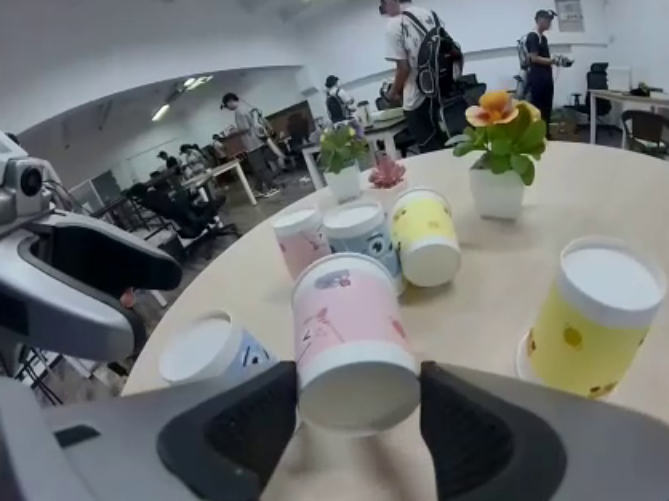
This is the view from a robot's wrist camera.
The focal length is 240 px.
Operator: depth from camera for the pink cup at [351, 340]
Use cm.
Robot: The camera is separated from the pink cup at [351, 340] by 9.1 centimeters.
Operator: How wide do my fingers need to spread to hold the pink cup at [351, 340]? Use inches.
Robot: The width of the pink cup at [351, 340] is 1.9 inches.
